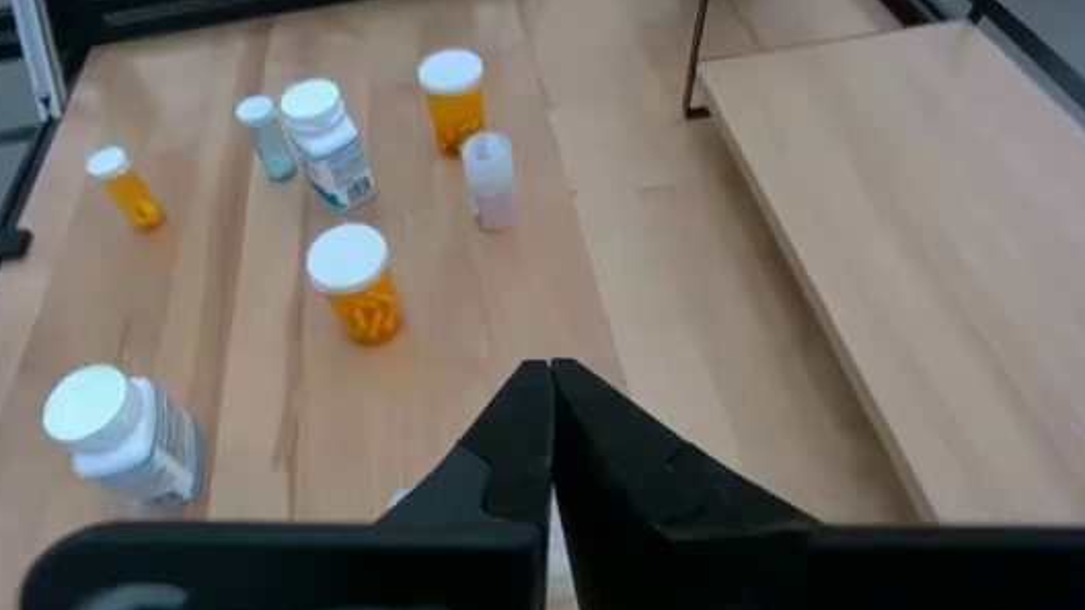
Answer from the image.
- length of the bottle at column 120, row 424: 4 inches
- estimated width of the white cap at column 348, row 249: 2 inches
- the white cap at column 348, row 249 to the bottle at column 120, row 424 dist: 6 inches
